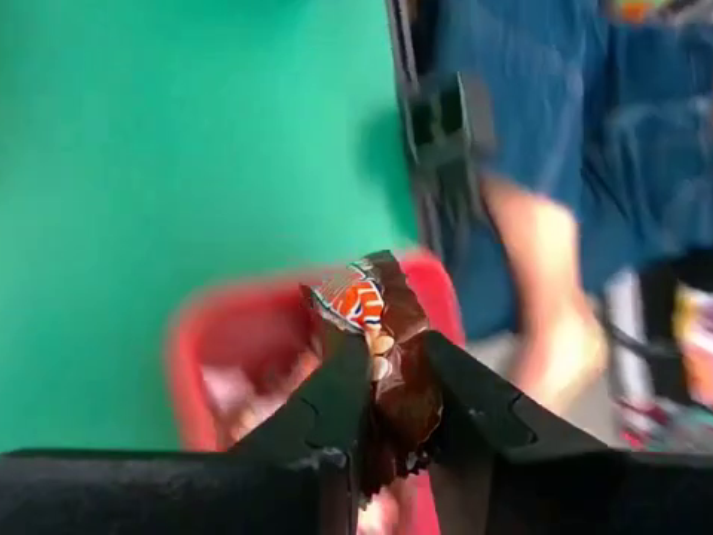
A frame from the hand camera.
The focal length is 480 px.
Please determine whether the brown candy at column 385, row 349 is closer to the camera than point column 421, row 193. yep
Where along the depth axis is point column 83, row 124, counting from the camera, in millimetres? That's 208 millimetres.
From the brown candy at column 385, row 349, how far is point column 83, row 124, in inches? Around 7.4 inches.
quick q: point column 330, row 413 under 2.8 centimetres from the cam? nope
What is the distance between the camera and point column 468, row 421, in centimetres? I'd say 6.7 centimetres.
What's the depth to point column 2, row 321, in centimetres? It's 18.0 centimetres away.
